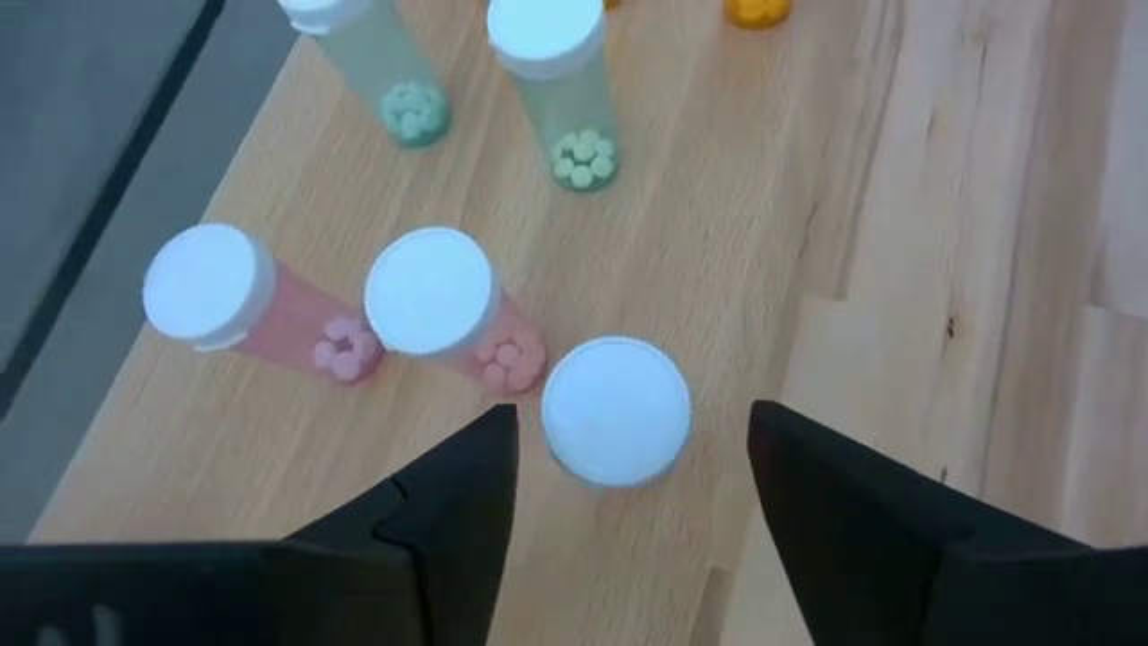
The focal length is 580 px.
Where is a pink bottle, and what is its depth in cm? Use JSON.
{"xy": [228, 302], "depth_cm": 11.9}
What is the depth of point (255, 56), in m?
1.538
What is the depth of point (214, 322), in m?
0.118
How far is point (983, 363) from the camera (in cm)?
28.6
